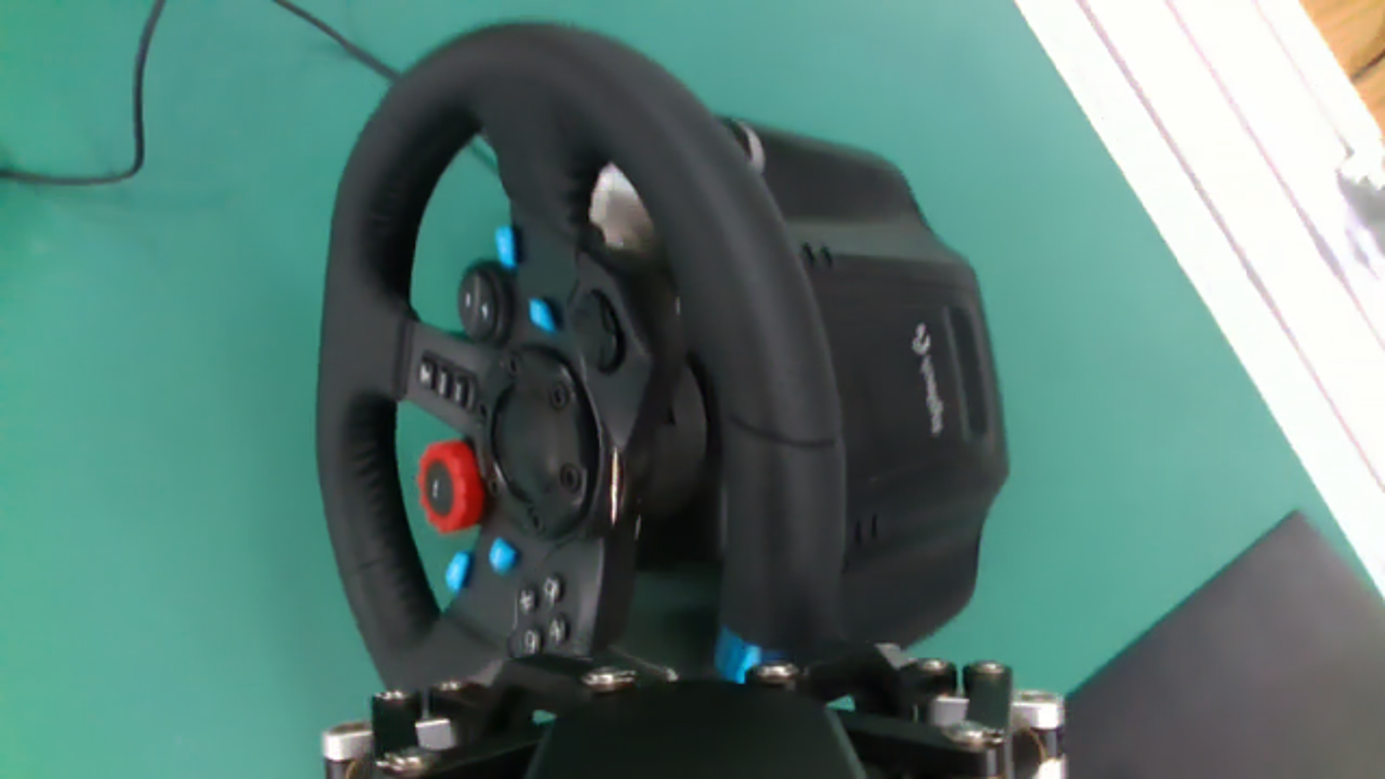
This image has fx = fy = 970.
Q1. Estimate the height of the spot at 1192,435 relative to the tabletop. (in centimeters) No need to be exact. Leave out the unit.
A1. 0

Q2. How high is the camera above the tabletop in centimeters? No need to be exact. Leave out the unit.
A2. 51

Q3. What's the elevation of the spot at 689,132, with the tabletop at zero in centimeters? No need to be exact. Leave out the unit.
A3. 26

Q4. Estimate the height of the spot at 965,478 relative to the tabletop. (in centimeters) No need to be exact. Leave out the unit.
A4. 9

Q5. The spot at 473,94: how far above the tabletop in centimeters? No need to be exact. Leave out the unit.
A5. 21

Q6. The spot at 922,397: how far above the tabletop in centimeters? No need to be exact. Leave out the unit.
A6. 11

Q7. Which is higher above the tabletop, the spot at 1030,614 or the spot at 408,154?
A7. spot at 408,154

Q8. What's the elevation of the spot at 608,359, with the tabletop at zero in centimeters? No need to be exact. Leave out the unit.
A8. 22

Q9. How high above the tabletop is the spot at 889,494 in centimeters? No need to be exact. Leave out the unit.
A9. 13

